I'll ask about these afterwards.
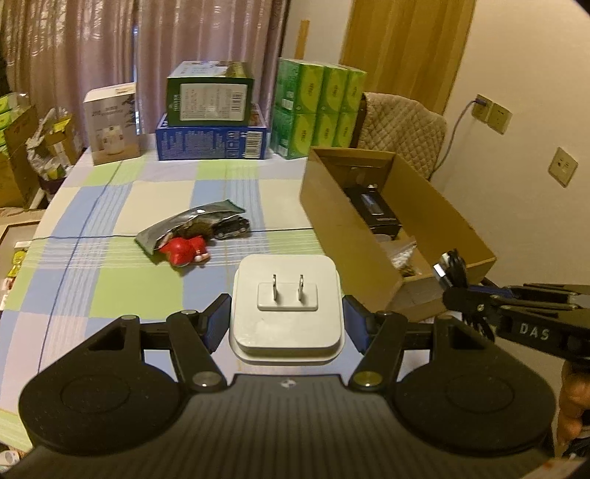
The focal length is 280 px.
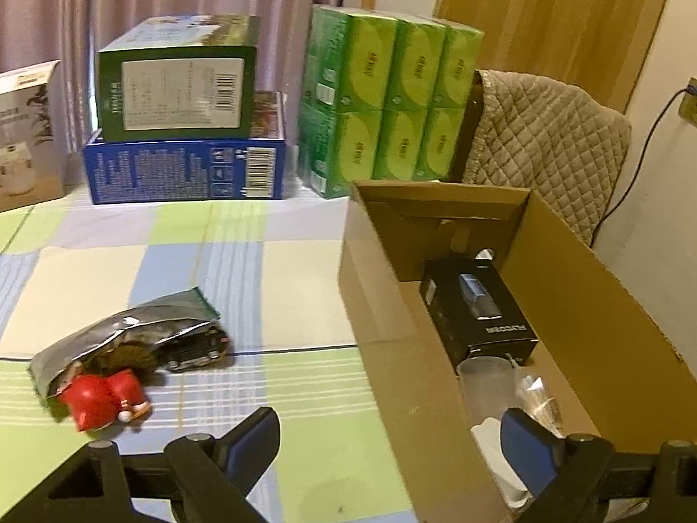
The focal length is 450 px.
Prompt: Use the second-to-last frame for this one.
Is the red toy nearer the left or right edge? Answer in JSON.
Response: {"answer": "left"}

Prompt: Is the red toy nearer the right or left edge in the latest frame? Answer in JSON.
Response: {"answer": "left"}

